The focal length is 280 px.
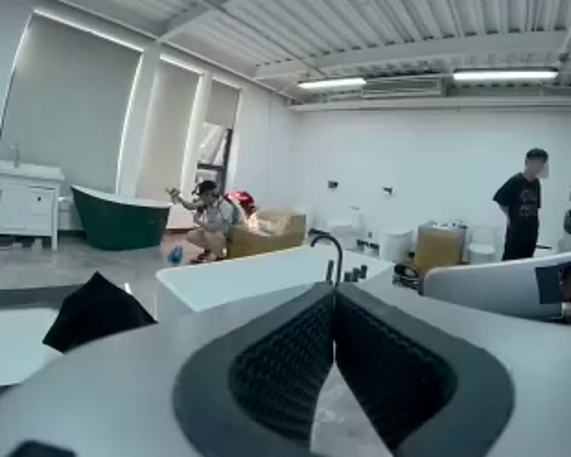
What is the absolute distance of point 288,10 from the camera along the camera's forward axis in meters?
2.392

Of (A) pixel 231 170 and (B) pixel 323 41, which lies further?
(A) pixel 231 170

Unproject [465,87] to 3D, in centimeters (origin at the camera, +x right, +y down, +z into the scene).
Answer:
(292.1, -218.1, 351.6)

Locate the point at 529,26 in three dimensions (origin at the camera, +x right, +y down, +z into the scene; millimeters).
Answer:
(2448, -1893, 1629)

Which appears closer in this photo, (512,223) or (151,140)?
(512,223)

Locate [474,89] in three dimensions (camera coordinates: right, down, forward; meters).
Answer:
(3.036, -2.114, 3.429)

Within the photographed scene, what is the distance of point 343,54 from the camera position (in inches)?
125.36

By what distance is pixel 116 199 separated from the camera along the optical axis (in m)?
3.233

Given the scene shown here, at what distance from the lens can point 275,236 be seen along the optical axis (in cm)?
328.1

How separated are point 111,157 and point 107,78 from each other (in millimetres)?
1064

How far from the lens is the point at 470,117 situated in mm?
3520

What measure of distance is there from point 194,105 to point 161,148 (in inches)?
35.16

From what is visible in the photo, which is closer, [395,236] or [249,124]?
[395,236]

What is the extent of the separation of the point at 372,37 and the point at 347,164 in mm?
2629

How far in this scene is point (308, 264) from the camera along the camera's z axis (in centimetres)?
203.1

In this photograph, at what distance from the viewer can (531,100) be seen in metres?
2.699

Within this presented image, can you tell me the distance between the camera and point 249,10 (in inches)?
98.33

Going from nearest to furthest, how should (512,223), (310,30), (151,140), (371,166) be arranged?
(512,223), (310,30), (151,140), (371,166)

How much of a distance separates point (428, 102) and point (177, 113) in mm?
3961

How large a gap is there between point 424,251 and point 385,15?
3.040 m

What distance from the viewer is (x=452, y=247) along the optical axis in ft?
11.103

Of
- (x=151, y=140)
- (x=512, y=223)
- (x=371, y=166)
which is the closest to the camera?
(x=512, y=223)

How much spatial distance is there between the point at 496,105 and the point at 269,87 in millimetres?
4018
